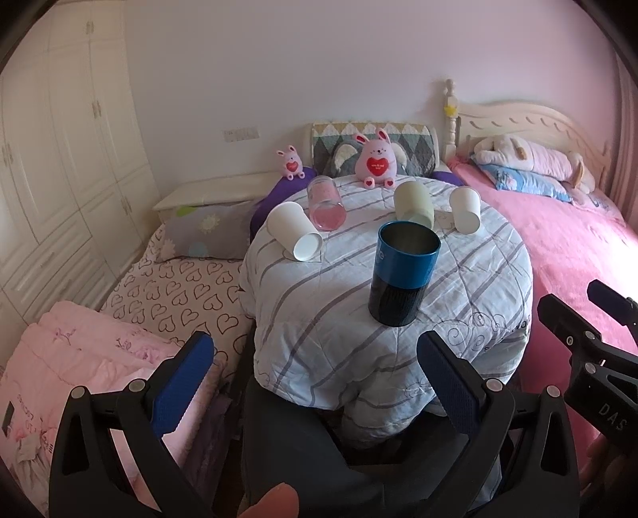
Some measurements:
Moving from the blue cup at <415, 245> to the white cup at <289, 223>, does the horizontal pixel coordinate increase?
no

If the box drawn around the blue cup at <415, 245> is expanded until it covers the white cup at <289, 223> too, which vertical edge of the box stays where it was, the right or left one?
right

